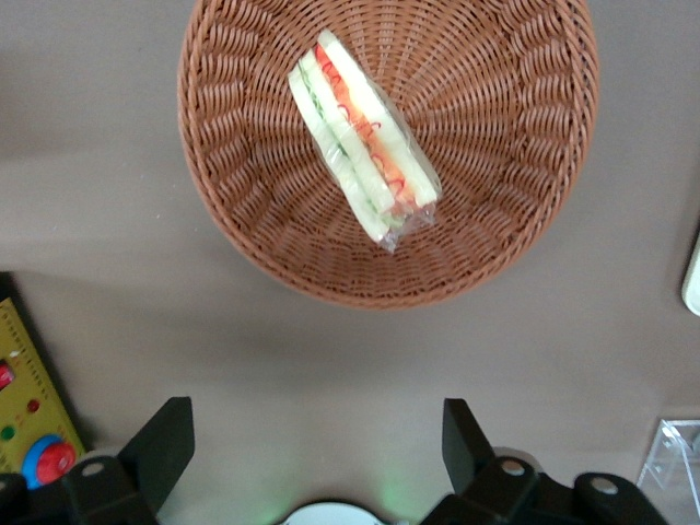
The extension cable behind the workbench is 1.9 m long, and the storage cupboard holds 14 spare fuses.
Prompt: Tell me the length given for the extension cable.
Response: The extension cable is 1.9 m long.

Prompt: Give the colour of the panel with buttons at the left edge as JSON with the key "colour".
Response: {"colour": "yellow"}

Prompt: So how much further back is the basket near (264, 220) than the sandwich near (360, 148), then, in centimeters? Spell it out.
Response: Ten centimetres.

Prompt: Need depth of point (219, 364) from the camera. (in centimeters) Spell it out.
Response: Forty-seven centimetres.

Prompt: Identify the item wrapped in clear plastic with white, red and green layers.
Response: It is a sandwich.

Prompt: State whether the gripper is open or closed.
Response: It is open.

